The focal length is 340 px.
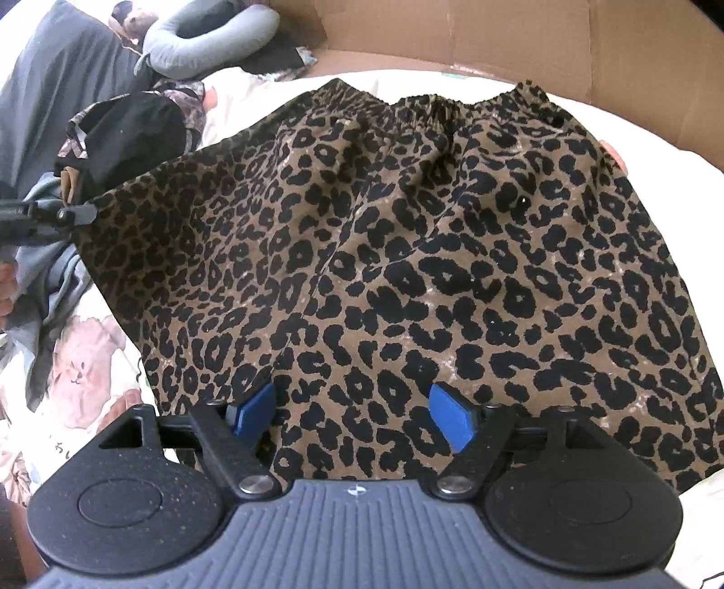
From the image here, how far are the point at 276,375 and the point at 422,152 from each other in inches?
8.60

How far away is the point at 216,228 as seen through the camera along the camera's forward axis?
32.7cm

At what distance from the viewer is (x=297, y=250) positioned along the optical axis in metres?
0.269

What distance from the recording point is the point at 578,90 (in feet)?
0.864

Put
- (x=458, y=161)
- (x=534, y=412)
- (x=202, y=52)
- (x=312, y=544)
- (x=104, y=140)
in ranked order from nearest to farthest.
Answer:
(x=312, y=544)
(x=534, y=412)
(x=458, y=161)
(x=104, y=140)
(x=202, y=52)

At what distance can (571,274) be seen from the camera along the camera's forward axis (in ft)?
0.676

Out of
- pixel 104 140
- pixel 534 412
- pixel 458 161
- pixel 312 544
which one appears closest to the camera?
pixel 312 544

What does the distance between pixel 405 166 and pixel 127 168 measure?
1.266 feet

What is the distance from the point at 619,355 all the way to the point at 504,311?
0.088 meters

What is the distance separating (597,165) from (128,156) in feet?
1.815

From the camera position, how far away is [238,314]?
0.893 feet

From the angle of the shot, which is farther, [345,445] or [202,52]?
[202,52]

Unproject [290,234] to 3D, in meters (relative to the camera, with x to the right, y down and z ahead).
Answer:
(-0.059, -0.061, 0.271)

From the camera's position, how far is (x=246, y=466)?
62 millimetres

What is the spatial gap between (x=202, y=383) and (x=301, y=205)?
173 mm

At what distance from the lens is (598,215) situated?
0.214 m

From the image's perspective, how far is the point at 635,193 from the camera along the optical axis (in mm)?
200

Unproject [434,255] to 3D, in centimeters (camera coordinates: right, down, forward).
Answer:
(4.9, -3.4, 21.8)

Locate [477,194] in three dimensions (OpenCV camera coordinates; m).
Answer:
(0.084, -0.082, 0.223)

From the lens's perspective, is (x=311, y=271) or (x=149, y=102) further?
(x=149, y=102)

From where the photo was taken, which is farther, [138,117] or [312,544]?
[138,117]

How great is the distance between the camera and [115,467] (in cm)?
5.1

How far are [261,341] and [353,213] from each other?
12.5 centimetres
